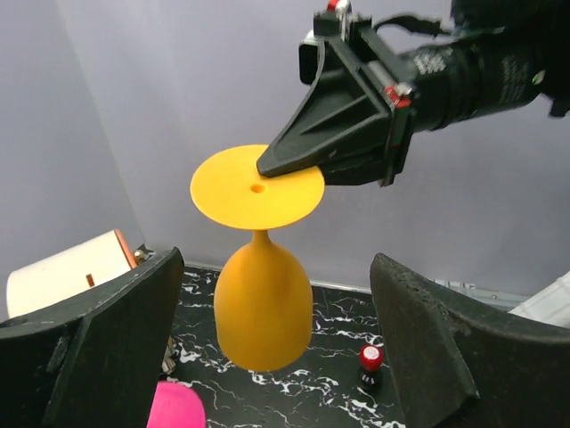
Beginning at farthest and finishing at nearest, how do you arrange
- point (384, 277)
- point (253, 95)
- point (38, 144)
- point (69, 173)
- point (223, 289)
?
1. point (69, 173)
2. point (38, 144)
3. point (253, 95)
4. point (223, 289)
5. point (384, 277)

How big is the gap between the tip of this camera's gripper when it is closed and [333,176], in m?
0.090

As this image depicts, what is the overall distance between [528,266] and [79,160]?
3.099 ft

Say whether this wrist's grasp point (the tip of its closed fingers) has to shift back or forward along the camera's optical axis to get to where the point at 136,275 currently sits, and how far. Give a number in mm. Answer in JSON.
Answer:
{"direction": "back", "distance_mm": 34}

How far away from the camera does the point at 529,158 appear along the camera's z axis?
0.548 meters

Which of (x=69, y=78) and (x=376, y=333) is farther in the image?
(x=69, y=78)

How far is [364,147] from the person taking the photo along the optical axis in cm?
20.7

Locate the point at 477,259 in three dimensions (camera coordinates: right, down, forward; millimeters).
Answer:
(391, 85, 680)

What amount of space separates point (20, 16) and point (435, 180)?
79.2 cm

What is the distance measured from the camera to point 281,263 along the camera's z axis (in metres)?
0.239

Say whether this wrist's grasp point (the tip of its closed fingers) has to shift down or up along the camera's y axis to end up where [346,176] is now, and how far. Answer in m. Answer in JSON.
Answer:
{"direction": "up", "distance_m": 0.044}

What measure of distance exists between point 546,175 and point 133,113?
78.3cm

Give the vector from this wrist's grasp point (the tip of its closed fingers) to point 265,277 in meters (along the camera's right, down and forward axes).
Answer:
(-0.007, 0.022, 0.085)

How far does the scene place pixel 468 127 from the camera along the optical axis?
1.804 feet

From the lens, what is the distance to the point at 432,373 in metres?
0.089

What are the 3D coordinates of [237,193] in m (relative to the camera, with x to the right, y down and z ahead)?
(-0.022, -0.012, 0.190)

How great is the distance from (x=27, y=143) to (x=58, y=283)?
329 mm

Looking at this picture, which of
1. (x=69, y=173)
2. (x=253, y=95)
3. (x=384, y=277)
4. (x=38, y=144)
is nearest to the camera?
(x=384, y=277)

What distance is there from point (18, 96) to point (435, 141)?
74.5cm

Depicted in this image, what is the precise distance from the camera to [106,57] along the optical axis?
69.1 centimetres

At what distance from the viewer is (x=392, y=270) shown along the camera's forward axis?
12.2 centimetres

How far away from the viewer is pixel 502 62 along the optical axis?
8.77 inches

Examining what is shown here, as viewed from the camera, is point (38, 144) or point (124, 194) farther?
point (124, 194)

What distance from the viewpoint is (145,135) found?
0.767 m

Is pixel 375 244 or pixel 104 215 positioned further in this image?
pixel 104 215

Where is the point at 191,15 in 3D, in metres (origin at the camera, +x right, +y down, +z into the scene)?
(-0.146, -0.336, 0.579)

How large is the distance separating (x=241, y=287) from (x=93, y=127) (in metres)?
0.719
